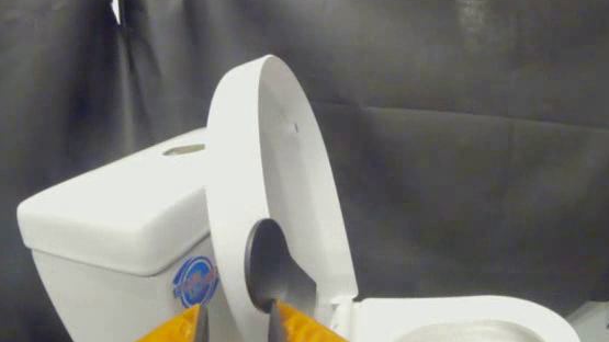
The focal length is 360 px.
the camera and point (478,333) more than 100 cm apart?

no

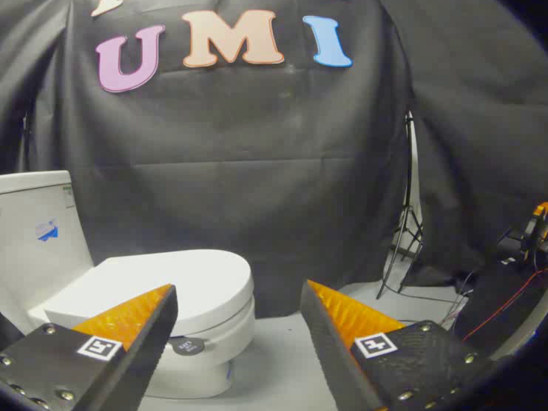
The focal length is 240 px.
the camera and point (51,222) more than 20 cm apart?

yes

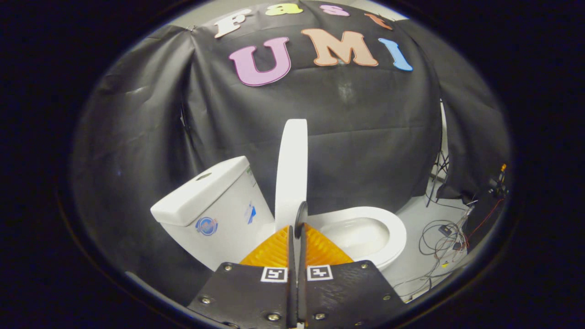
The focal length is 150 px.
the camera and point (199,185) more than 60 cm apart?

no

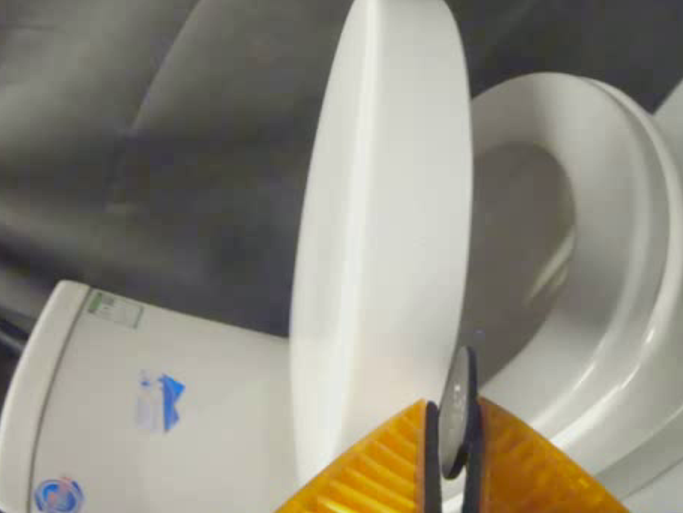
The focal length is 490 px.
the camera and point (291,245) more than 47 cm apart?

yes

